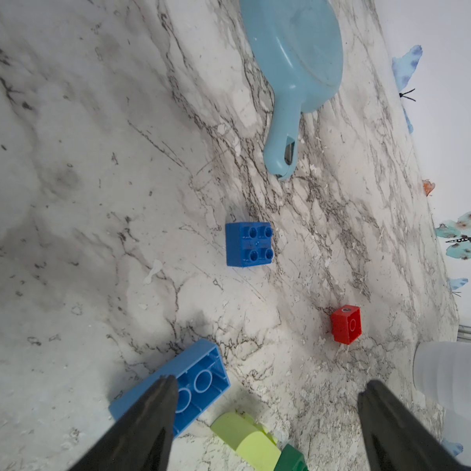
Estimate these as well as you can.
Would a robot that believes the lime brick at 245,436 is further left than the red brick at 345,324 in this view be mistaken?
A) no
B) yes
A

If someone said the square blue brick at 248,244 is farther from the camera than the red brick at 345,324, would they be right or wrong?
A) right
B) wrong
B

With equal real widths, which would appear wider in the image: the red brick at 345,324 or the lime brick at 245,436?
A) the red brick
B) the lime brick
B

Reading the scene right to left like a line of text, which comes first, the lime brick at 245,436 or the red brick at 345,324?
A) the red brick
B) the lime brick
A

